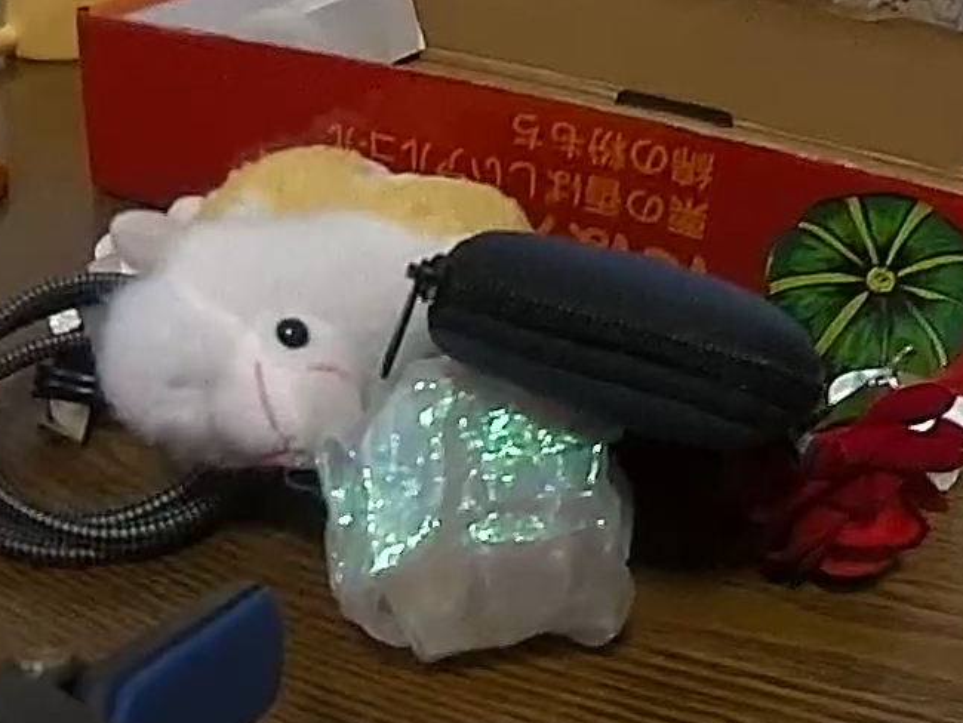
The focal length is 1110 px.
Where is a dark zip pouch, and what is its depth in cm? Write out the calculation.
Position in the image: (637, 342)
Edge pixels: (416, 273), (822, 404)
Size in the image = sqrt((822 - 416)^2 + (404 - 273)^2) = 427 px
Real size ≈ 7.2 cm
Depth = focal length * real size / size in the image = 1110 * 7.2 / 427 = 18.7 cm
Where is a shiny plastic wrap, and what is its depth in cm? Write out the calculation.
Position in the image: (480, 517)
Edge pixels: (328, 518), (629, 492)
Size in the image = sqrt((629 - 328)^2 + (518 - 492)^2) = 302 px
Real size ≈ 5.5 cm
Depth = focal length * real size / size in the image = 1110 * 5.5 / 302 = 20.2 cm
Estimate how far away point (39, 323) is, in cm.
25.8
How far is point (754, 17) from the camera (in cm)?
49.6
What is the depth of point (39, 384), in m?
0.249
